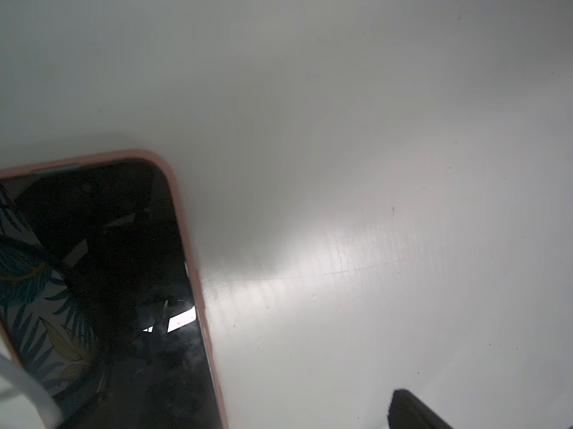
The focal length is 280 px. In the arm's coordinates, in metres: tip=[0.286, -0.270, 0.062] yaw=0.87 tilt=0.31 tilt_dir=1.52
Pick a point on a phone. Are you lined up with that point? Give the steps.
Phone: pixel (69, 232)
Spot straight below the gripper: (227, 324)
Error right in the picture ≈ -0.058 m
Error up in the picture ≈ 0.050 m
Picture right, in the arm's axes = (cos(yaw), sin(yaw)) = (cos(0.87), sin(0.87)) = (0.645, 0.764)
Picture up, in the arm's axes = (-sin(yaw), cos(yaw)) = (-0.764, 0.645)
Move = error right · picture right + error up · picture up = -0.058 · (0.645, 0.764) + 0.050 · (-0.764, 0.645) = (-0.076, -0.012) m
Goal = tip + move = (0.286, -0.270) + (-0.076, -0.012) = (0.210, -0.282) m
Distance to move = √((-0.076)² + (-0.012)²) = 0.077 m
Lined up (within 0.02 m)? 0.077 ≥ 0.02, so no
